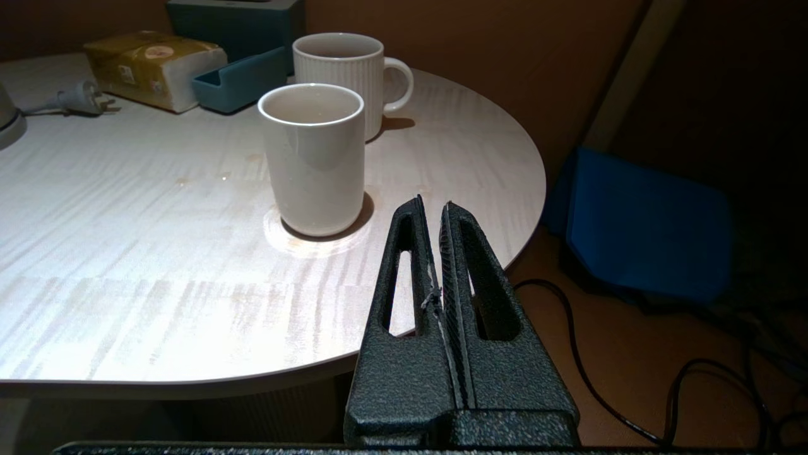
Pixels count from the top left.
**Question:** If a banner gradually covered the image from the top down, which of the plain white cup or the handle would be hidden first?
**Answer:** the handle

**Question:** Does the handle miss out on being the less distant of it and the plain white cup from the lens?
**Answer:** yes

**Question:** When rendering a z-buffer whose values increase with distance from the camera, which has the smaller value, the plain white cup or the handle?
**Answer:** the plain white cup

